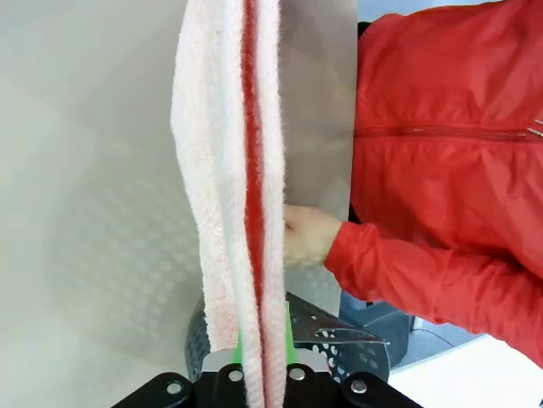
Say the depth of point (489,122). (Unit: centimetres) Leave out the unit.
=> 37.9
What is the true 3D distance from point (517,359) to point (489,122) (centimetres)? Leave out the unit.
=> 103.0
distance from camera to point (517,359) (centimetres)? Leave out the unit.
=> 100.7
